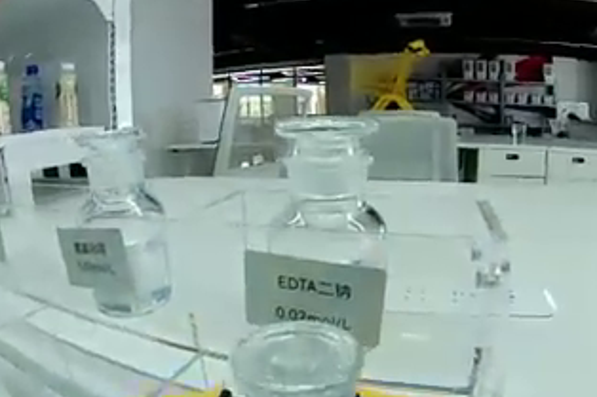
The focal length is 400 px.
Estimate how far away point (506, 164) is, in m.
1.97
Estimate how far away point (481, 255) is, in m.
0.13
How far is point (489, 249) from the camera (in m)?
0.13
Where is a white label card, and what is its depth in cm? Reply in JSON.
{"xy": [286, 287], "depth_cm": 13.7}
